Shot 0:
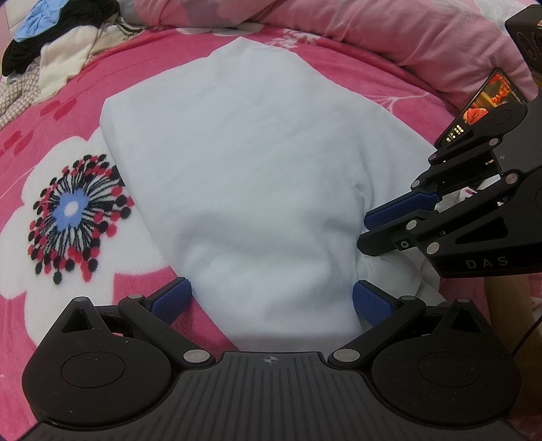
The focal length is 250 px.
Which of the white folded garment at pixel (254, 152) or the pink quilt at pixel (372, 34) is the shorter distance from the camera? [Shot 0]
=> the white folded garment
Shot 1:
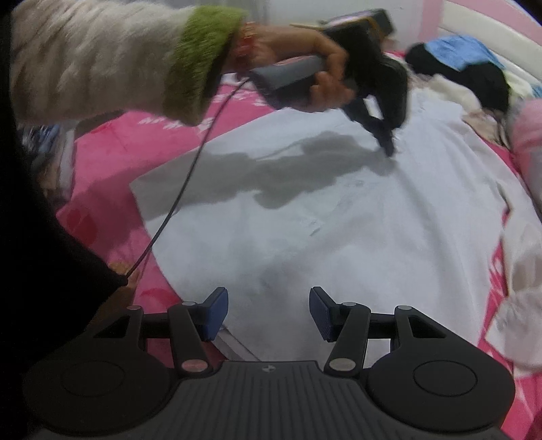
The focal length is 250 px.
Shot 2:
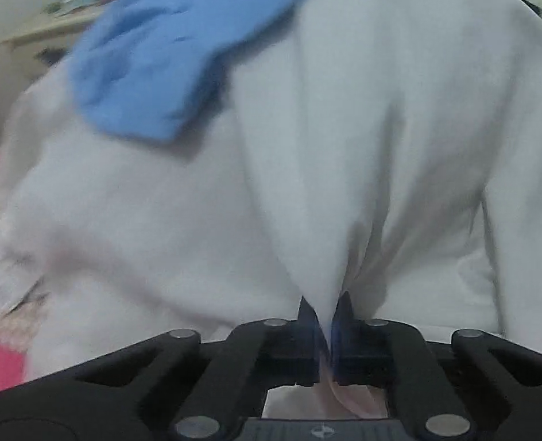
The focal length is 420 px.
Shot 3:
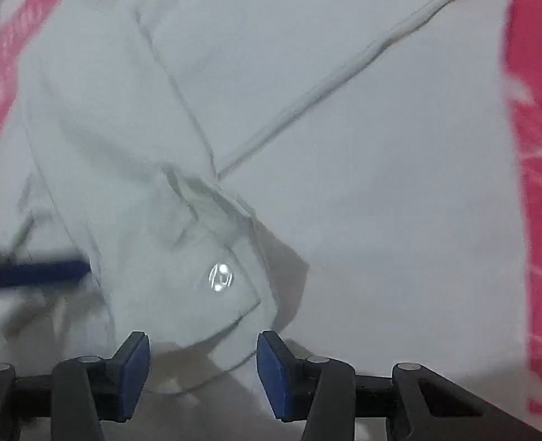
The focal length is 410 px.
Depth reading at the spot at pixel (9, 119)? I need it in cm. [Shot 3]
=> about 34.5 cm
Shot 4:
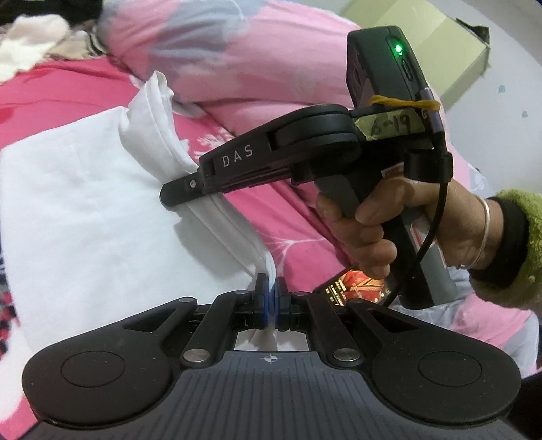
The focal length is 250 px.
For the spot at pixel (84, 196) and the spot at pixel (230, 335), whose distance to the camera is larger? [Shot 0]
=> the spot at pixel (84, 196)
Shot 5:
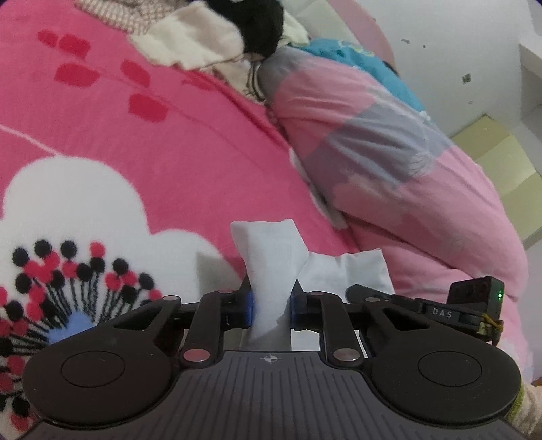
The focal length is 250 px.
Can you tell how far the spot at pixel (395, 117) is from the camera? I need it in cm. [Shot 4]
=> about 10.8 cm
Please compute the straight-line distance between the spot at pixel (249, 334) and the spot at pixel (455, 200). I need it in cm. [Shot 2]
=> about 7.5 cm
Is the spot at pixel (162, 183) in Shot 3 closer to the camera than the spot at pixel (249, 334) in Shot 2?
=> no
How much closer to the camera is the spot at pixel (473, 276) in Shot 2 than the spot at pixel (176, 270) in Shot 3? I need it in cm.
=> 7.5 cm
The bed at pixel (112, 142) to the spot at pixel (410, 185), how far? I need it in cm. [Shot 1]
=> about 54.1 cm
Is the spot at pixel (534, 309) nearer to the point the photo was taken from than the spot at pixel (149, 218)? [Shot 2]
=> yes
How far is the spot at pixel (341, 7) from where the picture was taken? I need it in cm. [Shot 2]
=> about 13.5 cm
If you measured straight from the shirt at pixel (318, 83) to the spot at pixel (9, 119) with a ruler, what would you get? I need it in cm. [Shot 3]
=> about 31.2 cm
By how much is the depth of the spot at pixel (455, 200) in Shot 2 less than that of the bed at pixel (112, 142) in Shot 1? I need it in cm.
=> 30.0 cm
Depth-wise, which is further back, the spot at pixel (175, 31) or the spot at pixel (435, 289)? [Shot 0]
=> the spot at pixel (175, 31)
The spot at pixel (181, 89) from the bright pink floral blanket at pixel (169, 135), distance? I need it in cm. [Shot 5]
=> about 10.9 cm
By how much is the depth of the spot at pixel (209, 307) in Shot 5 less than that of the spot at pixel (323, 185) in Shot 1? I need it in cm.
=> 22.3 cm
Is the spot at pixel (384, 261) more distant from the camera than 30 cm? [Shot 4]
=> no
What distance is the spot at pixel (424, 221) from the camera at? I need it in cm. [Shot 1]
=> about 26.2 cm
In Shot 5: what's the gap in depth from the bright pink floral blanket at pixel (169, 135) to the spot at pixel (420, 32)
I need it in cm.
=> about 75.1 cm
